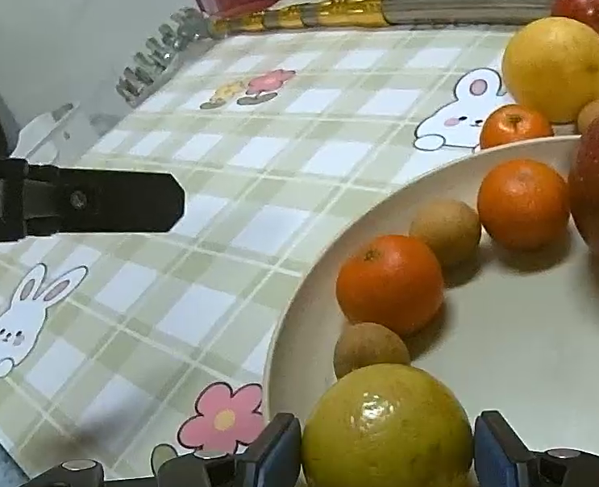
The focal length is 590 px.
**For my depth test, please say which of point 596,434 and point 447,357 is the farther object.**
point 447,357

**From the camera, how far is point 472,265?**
0.238 meters

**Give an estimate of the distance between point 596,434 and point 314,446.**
0.097 meters

